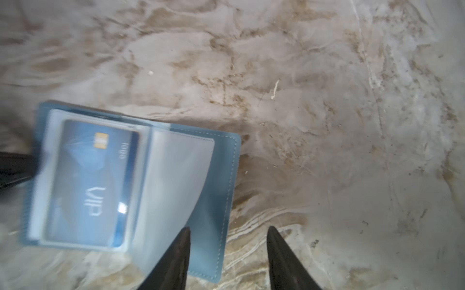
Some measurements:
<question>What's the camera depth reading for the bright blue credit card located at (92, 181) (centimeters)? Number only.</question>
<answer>12.5</answer>
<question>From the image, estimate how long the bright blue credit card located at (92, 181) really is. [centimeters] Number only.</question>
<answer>8.8</answer>
